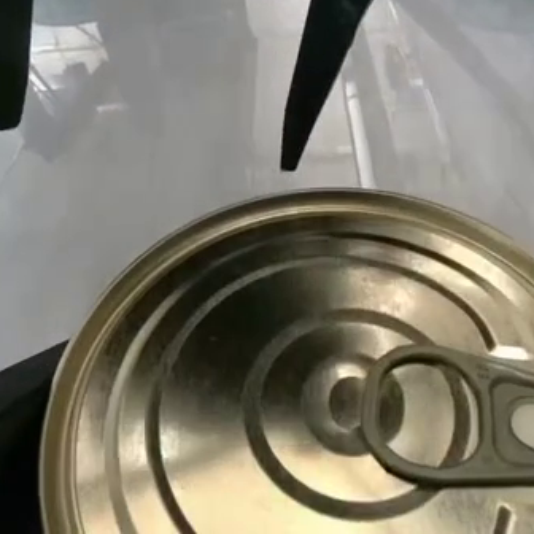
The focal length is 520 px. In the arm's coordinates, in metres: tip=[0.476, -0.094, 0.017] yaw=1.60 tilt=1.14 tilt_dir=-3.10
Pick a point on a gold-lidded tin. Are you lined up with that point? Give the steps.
Gold-lidded tin: at (344, 377)
Spot straight below the gripper: (324, 343)
Gap right in the picture ≈ 0.000 m
Gap up in the picture ≈ -0.025 m
Picture right, in the arm's axes = (cos(yaw), sin(yaw)) = (cos(1.60), sin(1.60)) = (-0.029, 1.000)
Picture up, in the arm's axes = (-sin(yaw), cos(yaw)) = (-1.000, -0.029)
Move = gap right · picture right + gap up · picture up = 0.000 · (-0.029, 1.000) + (-0.025) · (-1.000, -0.029) = (0.025, 0.001) m
Goal = tip + move = (0.476, -0.094) + (0.025, 0.001) = (0.501, -0.093) m
Distance to move = √(0.025² + 0.001²) = 0.025 m
Lined up (within 0.02 m)? 0.025 ≥ 0.02, so no
